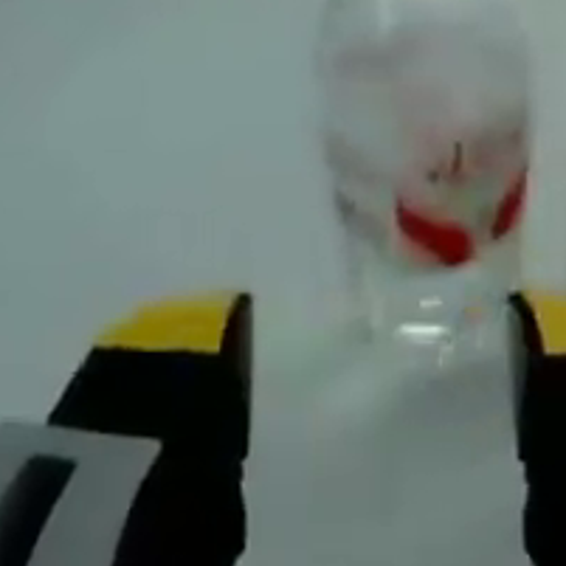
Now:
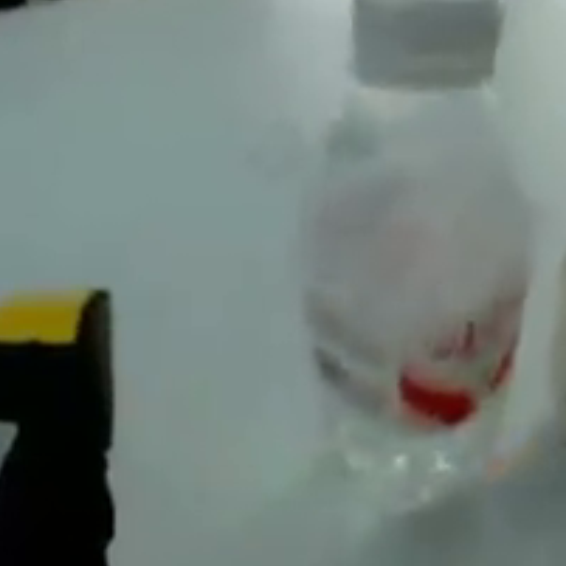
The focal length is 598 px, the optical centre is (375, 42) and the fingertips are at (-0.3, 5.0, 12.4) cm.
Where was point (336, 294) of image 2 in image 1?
[348, 129]
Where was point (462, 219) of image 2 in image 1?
[454, 45]
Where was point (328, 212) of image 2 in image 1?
[340, 48]
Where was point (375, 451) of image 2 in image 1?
[388, 302]
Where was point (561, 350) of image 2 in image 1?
out of view
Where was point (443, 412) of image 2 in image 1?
[443, 250]
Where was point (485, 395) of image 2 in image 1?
[488, 238]
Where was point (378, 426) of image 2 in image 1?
[386, 267]
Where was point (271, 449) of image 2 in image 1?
[304, 313]
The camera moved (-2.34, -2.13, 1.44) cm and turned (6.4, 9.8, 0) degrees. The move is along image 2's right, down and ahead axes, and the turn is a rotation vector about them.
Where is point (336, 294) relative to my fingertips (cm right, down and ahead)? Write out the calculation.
Match in image 1: (348, 129)
Lens distortion: too large to triangulate
Depth ≈ 13.0 cm
Right of the camera ≈ -0.9 cm
Down from the camera ≈ 5.9 cm
From the fingertips = (right, down, depth) − fingertips = (-0.9, 5.9, 13.0) − (-0.3, 5.0, 12.4) = (-0.6, 0.9, 0.6) cm
Between the fingers? maybe
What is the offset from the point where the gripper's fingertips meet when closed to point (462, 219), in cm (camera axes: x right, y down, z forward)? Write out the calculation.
Match in image 1: (454, 45)
Lens distortion: small
Without the rotation = (454, 45) rotated by (-6.4, -9.8, 0) degrees = (351, 112)
Disparity in x = 351 − 462 = -111 px
Pixels from centre = 351 − 375 = -24 px
Depth = (focal length × move right − pixels from centre × move ahead) / disparity = (598 × (-2.34) − (-24) × 1.44) / (-111) = (-1399.32 − (-34.56)) / (-111) = -1364.76 / (-111) = 12.3 cm
Right of the camera ≈ 1.9 cm
Down from the camera ≈ 3.8 cm
From the fingertips = (right, down, depth) − fingertips = (1.9, 3.8, 12.3) − (-0.3, 5.0, 12.4) = (2.2, -1.2, -0.1) cm
Between the fingers? maybe
